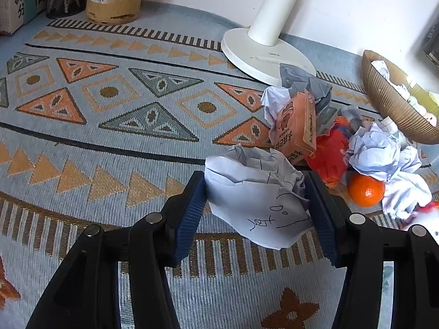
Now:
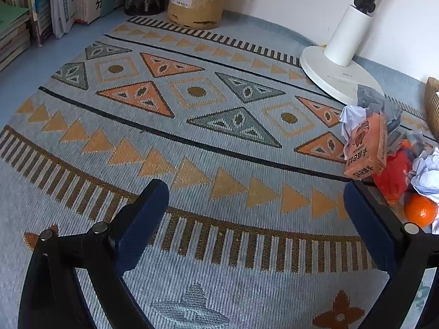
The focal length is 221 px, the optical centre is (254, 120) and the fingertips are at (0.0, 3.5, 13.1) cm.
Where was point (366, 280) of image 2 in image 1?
[314, 273]
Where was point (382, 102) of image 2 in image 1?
[307, 79]
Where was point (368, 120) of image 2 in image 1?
[293, 101]
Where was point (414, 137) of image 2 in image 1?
[350, 113]
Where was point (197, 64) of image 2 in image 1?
[112, 62]
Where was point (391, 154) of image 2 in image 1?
[325, 133]
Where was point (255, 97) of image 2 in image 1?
[170, 89]
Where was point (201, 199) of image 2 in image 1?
[117, 209]
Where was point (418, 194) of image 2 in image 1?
[359, 174]
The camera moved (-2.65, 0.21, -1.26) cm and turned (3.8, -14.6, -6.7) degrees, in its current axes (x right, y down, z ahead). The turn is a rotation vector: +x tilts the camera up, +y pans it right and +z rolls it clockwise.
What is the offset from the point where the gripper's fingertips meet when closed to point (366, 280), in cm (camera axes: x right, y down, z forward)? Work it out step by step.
Match in image 1: (314, 273)
Lens distortion: too large to triangulate
Depth ≈ 12.1 cm
Right of the camera ≈ 8.7 cm
Down from the camera ≈ 12.5 cm
Offset = (right, down, depth) − fingertips = (8.7, 12.5, 12.1) − (0.0, 3.5, 13.1) = (8.7, 9.0, -1.0) cm
Would closing now pinch that exact spot? no
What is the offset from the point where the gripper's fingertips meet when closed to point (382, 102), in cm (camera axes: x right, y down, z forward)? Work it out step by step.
Match in image 1: (307, 79)
Lens distortion: too large to triangulate
Depth ≈ 20.2 cm
Right of the camera ≈ 13.3 cm
Down from the camera ≈ -1.9 cm
Offset = (right, down, depth) − fingertips = (13.3, -1.9, 20.2) − (0.0, 3.5, 13.1) = (13.3, -5.4, 7.1) cm
Would closing now pinch that exact spot? no
